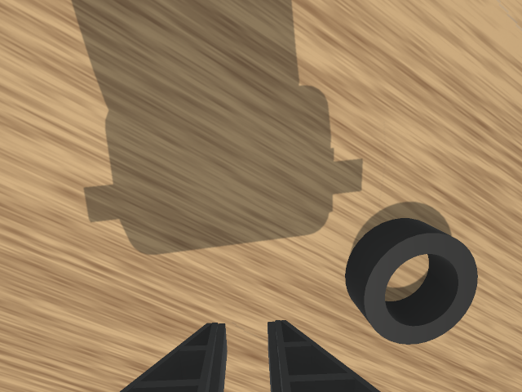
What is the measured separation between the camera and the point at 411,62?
0.432 ft

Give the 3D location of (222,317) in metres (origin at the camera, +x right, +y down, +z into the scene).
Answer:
(-0.017, 0.052, 0.146)

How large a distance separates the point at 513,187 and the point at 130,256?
170 mm

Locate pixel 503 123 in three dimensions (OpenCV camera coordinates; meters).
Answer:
(0.104, -0.031, 0.144)

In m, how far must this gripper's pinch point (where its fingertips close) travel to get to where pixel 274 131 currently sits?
0.074

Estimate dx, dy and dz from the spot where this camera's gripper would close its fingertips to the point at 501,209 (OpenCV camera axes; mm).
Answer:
(115, -34, 58)

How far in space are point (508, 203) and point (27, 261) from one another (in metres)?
0.205

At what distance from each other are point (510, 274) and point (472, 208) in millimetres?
44

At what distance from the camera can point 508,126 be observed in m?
0.145

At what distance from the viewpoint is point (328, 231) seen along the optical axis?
14.4cm

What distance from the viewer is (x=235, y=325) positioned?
0.484 feet

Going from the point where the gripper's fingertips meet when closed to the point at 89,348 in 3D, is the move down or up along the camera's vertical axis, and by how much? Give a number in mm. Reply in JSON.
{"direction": "down", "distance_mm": 23}

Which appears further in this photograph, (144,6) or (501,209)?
(501,209)

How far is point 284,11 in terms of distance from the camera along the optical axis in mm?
120

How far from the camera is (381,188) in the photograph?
143 millimetres

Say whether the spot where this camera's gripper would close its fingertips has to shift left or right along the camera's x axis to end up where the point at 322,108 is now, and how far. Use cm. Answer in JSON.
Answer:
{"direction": "right", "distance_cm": 2.8}

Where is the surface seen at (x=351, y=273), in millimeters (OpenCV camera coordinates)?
(39, 33, 143)

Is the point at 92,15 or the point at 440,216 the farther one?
the point at 440,216

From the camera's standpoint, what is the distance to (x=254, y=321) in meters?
0.149

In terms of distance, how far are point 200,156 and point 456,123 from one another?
0.107 m

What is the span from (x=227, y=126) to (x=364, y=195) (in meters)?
0.064

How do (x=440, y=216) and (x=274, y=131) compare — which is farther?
(x=440, y=216)

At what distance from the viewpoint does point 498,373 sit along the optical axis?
0.588 feet

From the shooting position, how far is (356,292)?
0.458 ft

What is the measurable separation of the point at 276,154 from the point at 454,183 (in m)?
0.081
